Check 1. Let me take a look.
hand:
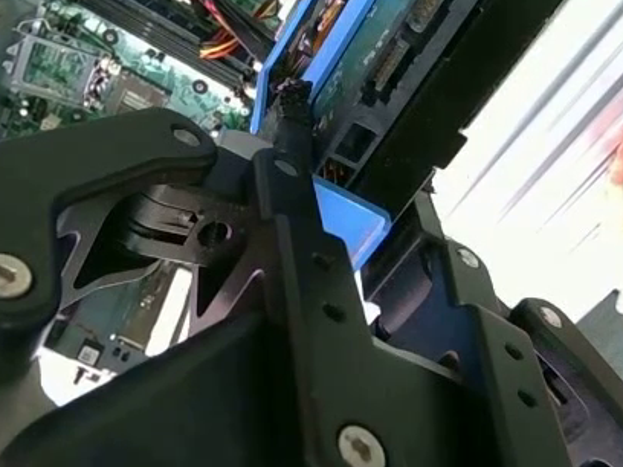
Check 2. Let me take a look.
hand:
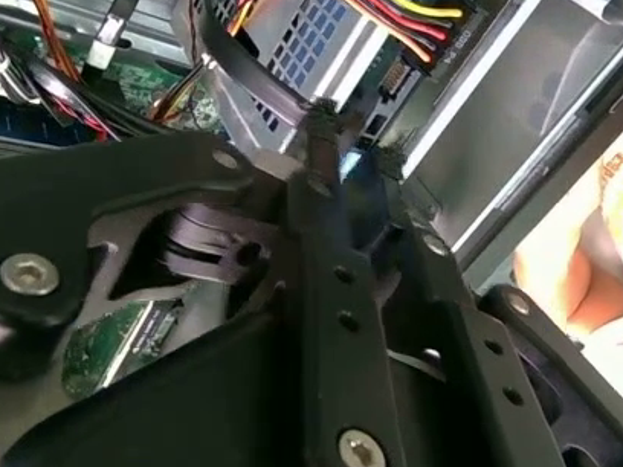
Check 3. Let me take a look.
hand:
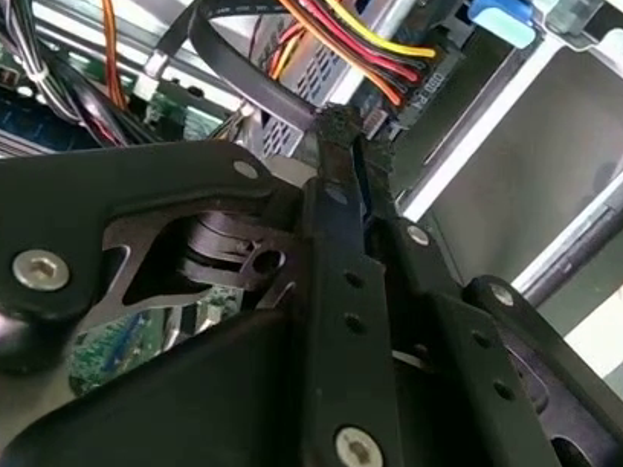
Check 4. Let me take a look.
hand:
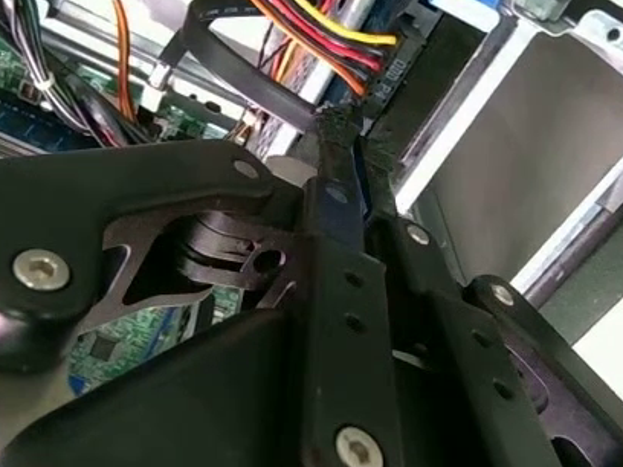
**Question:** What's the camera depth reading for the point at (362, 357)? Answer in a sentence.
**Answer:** It's about 79 millimeters away.

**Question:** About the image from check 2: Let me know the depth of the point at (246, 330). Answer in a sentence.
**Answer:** The point at (246, 330) sits about 84 millimeters away.

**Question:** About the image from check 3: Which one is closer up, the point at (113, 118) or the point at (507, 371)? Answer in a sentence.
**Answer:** The point at (507, 371) is in front.

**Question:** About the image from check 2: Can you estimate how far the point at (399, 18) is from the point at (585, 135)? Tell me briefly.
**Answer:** Straight line: 91 millimeters.

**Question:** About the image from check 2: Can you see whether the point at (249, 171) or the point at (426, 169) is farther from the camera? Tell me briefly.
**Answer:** Farther: the point at (426, 169)

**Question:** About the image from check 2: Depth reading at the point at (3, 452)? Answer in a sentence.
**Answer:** That's 62 millimeters.

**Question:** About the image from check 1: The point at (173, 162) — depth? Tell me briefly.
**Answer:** Looks like 100 millimeters.

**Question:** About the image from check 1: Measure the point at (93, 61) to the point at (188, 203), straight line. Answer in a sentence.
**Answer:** It's about 382 millimeters.

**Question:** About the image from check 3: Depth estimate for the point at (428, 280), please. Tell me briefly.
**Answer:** Looks like 111 millimeters.

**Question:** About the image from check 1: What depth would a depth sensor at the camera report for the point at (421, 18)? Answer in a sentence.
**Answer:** The camera is 115 millimeters from the point at (421, 18).

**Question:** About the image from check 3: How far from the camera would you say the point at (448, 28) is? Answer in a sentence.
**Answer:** The depth is 155 millimeters.

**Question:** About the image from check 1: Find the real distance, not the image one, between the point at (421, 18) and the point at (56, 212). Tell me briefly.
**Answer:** Looks like 77 millimeters.

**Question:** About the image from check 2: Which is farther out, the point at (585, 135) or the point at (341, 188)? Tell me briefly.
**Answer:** the point at (585, 135)

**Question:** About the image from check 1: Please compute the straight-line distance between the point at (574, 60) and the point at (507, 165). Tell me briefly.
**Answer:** approx 96 millimeters

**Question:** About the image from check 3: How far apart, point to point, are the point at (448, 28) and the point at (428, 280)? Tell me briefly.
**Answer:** Approximately 77 millimeters.

